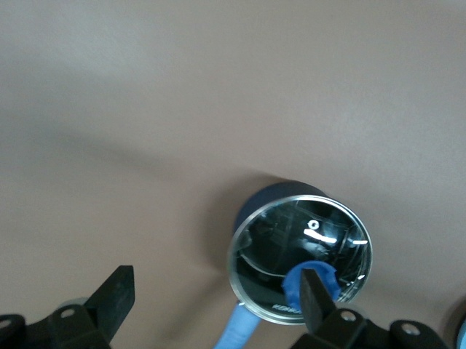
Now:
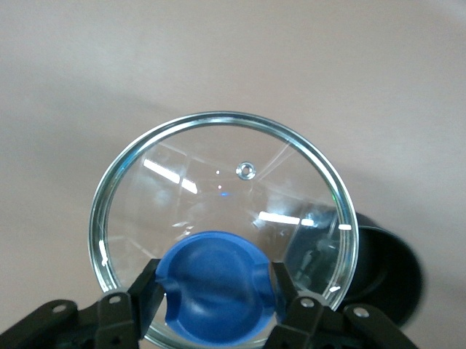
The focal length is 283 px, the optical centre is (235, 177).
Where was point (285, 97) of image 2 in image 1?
[227, 58]
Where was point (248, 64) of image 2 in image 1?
[186, 19]
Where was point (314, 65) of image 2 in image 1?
[258, 23]
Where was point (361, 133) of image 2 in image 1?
[307, 99]
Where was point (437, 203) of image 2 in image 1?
[383, 175]
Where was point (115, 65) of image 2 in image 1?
[30, 11]
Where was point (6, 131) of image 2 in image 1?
out of view
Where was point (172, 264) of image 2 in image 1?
moved
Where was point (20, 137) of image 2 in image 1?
out of view
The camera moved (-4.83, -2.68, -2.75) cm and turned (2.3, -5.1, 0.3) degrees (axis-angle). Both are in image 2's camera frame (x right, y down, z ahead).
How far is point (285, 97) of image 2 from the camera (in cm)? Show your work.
In image 1: (227, 58)
Lens distortion: small
Without the rotation = (227, 58) rotated by (-2.3, 5.1, -0.3) degrees = (252, 71)
Shift in x = 252 − 285 = -33 px
Pixels from centre = 252 − 235 = 17 px
Depth = (focal length × move right − pixels from centre × move ahead) ÷ shift = (283 × (-4.83) − 17 × (-2.75)) ÷ (-33) = (-1366.89 − (-46.75)) ÷ (-33) = -1320.14 ÷ (-33) = 40.0 cm
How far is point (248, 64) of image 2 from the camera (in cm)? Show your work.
In image 1: (186, 19)
Lens distortion: small
Without the rotation = (186, 19) rotated by (-2.3, 5.1, -0.3) degrees = (212, 35)
Shift in x = 212 − 248 = -36 px
Pixels from centre = 212 − 235 = -23 px
Depth = (focal length × move right − pixels from centre × move ahead) ÷ shift = (283 × (-4.83) − (-23) × (-2.75)) ÷ (-36) = (-1366.89 − 63.25) ÷ (-36) = -1430.14 ÷ (-36) = 39.7 cm
